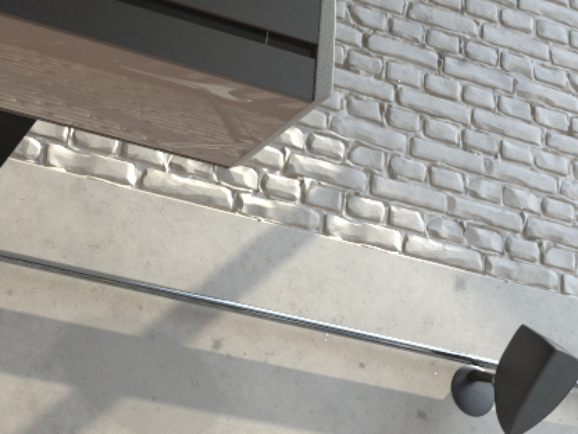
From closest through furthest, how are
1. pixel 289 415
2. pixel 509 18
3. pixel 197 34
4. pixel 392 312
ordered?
1. pixel 197 34
2. pixel 289 415
3. pixel 392 312
4. pixel 509 18

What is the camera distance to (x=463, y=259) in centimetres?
364

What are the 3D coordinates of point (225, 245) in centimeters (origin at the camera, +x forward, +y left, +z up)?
(330, 17, -8)

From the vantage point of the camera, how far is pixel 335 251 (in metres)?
3.45

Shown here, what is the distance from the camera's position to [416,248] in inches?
141

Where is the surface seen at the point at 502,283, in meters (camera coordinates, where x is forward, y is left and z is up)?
(3.68, -0.62, -0.19)

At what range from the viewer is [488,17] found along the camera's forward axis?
3971 mm

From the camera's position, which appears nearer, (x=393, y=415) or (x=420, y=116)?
(x=393, y=415)

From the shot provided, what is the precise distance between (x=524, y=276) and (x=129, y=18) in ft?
10.4

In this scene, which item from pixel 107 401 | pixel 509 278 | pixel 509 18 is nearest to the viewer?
pixel 107 401

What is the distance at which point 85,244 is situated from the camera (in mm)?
3114

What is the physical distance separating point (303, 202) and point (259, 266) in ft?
0.83

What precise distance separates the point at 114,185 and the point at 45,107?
2.49m

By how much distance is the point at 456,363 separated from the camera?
11.6ft

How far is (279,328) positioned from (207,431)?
354 millimetres

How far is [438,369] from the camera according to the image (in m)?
3.49

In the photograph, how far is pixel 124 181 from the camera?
322cm

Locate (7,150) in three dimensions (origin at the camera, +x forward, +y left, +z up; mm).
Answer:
(2407, 560, 131)

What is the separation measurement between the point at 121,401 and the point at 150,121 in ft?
7.82

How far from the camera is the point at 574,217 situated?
12.8 ft

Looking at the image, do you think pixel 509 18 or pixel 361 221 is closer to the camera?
pixel 361 221

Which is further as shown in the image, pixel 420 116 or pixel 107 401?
pixel 420 116

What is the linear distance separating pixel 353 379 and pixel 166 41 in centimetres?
276
